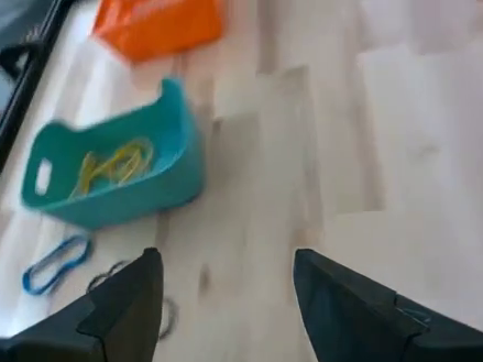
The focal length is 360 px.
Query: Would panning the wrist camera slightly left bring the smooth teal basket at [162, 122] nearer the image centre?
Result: yes
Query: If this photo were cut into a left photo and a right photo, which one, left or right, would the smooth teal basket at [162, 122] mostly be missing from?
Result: right
